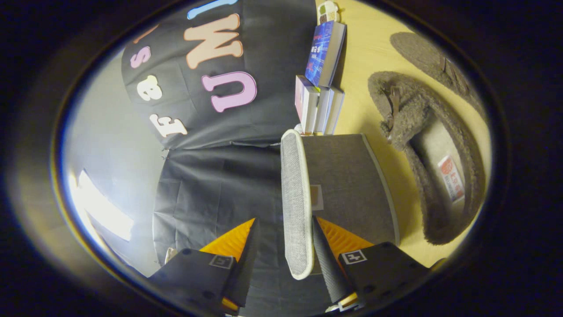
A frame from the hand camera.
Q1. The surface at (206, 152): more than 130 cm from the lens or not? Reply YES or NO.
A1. NO.

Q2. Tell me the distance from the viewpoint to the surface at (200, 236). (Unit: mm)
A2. 698 mm.

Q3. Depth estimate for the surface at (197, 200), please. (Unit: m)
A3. 0.826 m.

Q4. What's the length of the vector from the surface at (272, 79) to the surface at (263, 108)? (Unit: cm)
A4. 23.6 cm.

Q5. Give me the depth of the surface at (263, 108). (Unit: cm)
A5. 84.0 cm.

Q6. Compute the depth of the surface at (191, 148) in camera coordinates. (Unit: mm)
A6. 1056 mm.

